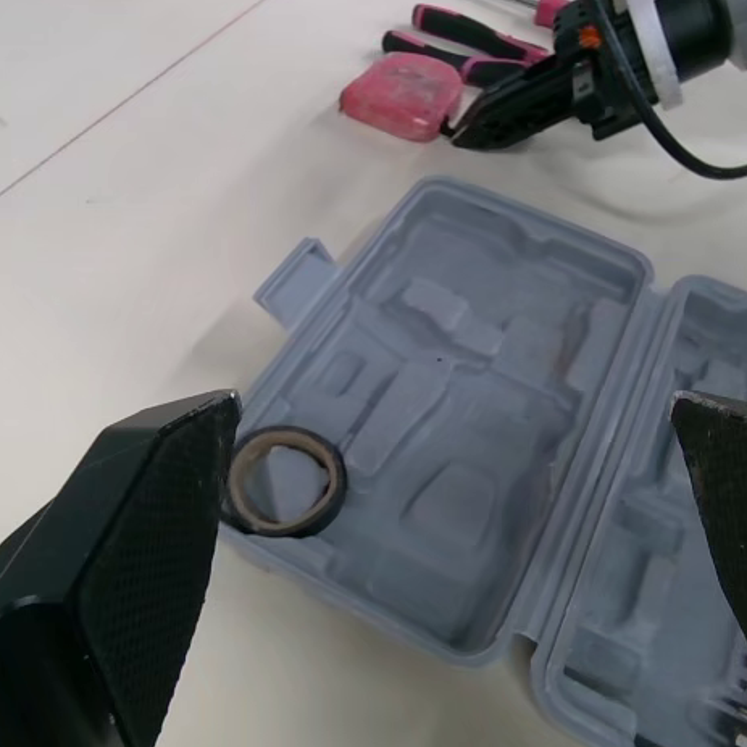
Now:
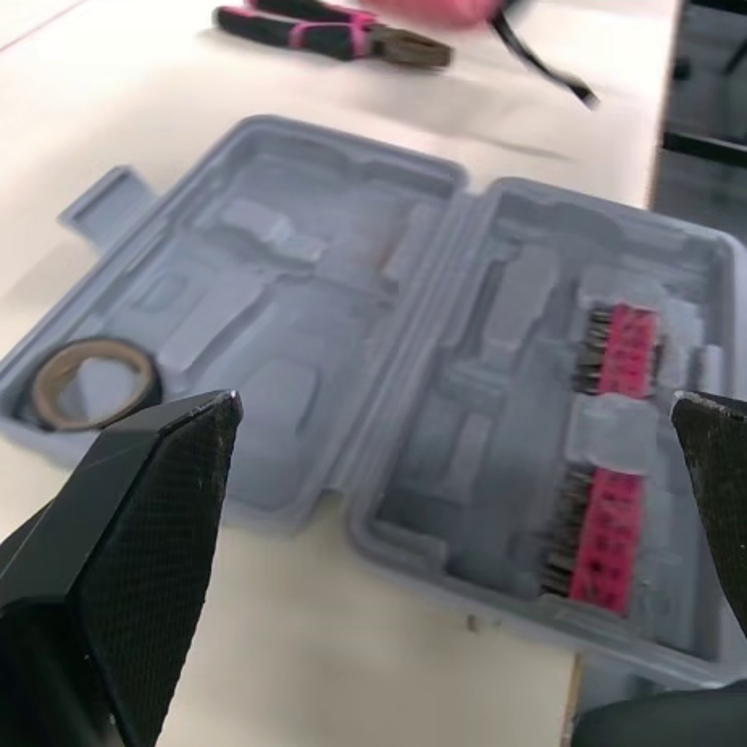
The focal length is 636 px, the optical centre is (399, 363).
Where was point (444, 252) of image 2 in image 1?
[628, 361]
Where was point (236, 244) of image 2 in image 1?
[413, 324]
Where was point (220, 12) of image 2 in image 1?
[389, 37]
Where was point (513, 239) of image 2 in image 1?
[699, 349]
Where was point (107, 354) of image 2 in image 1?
[293, 443]
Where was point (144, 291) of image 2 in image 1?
[325, 372]
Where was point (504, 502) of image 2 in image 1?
[684, 659]
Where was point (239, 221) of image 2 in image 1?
[418, 301]
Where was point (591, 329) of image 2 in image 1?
out of view
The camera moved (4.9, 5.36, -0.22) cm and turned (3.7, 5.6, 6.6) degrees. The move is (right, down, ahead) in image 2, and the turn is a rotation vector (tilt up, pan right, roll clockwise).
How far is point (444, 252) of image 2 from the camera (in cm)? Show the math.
In image 1: (628, 361)
Lens distortion: small
With the camera's turn undone = (628, 361) rotated by (-3.7, -5.6, -6.6) degrees = (561, 379)
Parallax in y = 379 − 252 = 127 px
Pixels from centre = 379 − 363 = 16 px
Depth = (focal length × move down − pixels from centre × move ahead) ÷ parallax = (636 × 5.36 − 16 × (-0.22)) ÷ 127 = (3408.96 − (-3.52)) ÷ 127 = 3412.48 ÷ 127 = 26.9 cm
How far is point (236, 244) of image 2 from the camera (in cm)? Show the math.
In image 1: (413, 324)
Lens distortion: small
With the camera's turn undone = (413, 324) rotated by (-3.7, -5.6, -6.6) degrees = (349, 367)
Parallax in y = 367 − 244 = 123 px
Pixels from centre = 367 − 363 = 4 px
Depth = (focal length × move down − pixels from centre × move ahead) ÷ parallax = (636 × 5.36 − 4 × (-0.22)) ÷ 123 = (3408.96 − (-0.88)) ÷ 123 = 3409.84 ÷ 123 = 27.7 cm
